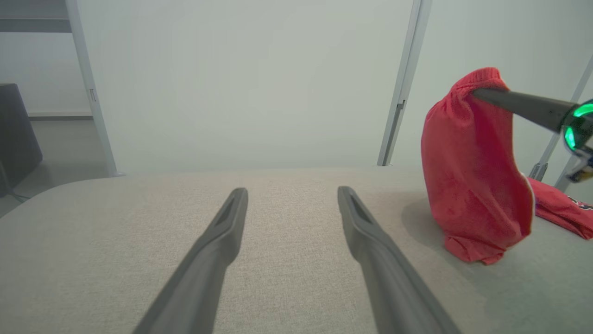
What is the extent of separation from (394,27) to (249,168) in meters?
0.66

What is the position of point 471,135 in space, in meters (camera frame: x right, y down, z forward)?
(0.194, -0.047, 0.246)

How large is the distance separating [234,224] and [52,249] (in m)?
0.33

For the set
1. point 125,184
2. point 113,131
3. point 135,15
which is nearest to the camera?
point 125,184

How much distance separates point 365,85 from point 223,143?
0.51 m

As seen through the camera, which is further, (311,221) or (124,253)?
(311,221)

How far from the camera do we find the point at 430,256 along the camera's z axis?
29.1 cm

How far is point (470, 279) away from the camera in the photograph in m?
0.26

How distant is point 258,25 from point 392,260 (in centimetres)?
73.3

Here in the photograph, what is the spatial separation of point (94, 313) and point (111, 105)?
0.65 metres

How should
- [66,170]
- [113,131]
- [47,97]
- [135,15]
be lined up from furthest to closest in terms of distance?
[47,97], [66,170], [113,131], [135,15]

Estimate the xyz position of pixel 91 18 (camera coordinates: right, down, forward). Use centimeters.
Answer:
(-51.5, -40.0, 53.7)

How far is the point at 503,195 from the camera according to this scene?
25.0cm

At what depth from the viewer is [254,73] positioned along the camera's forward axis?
680mm

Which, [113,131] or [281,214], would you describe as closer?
[281,214]

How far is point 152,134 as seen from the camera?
0.69m

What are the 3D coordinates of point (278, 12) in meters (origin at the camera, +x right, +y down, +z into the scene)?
(-0.050, -0.462, 0.624)

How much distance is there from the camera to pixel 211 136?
0.73m

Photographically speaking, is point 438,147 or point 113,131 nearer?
point 438,147

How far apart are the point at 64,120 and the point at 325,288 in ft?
10.13

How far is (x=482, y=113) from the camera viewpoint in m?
0.24

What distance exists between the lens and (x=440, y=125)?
0.885ft

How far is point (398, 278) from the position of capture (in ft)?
0.20
